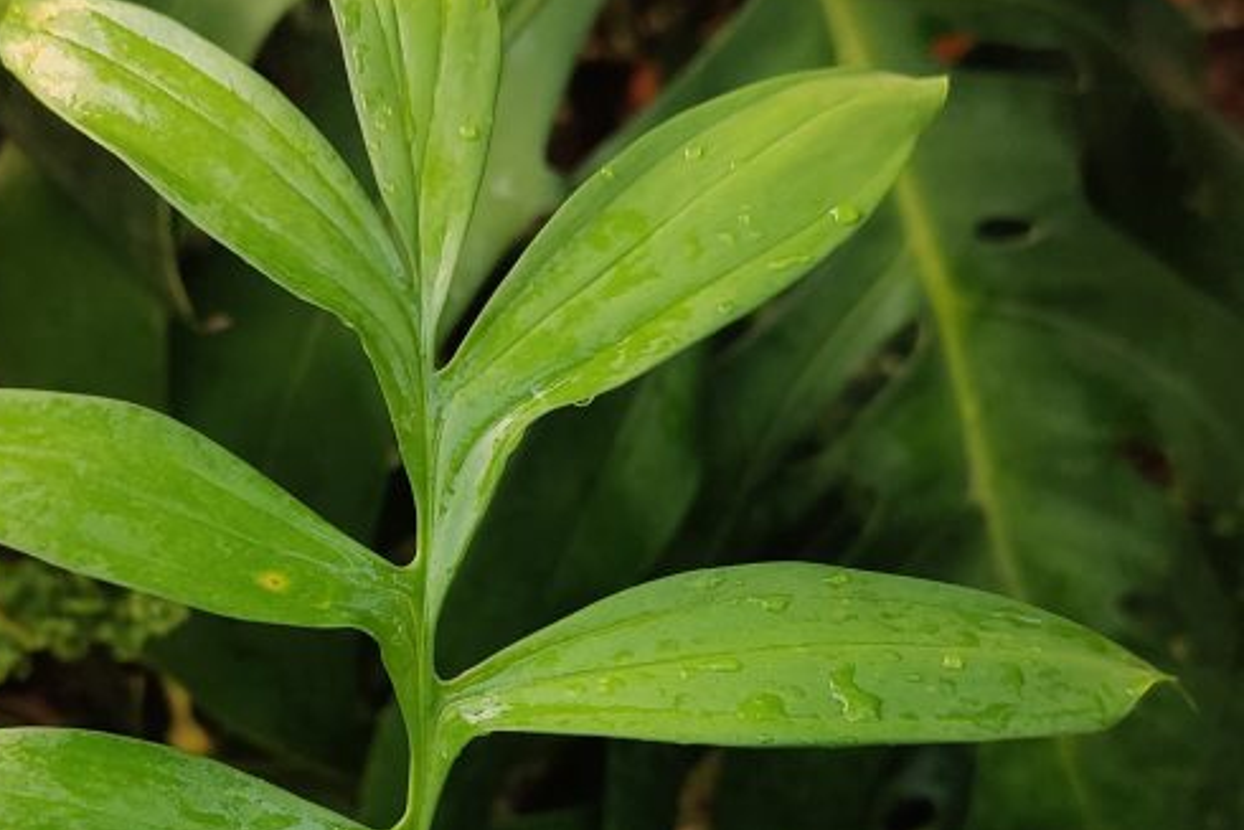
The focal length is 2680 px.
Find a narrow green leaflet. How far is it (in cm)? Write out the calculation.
Position in the image: (803, 663)
Endpoints: (458, 684), (1153, 671)
Size in pixels = sqrt((1153 - 458)^2 + (684 - 671)^2) = 695 px
True size: about 8.4 cm
Depth = focal length * true size / size in pixels = 2680 * 8.4 / 695 = 32.4 cm
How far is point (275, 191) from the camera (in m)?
0.34
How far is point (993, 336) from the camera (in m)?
0.58
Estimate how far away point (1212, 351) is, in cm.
57.8
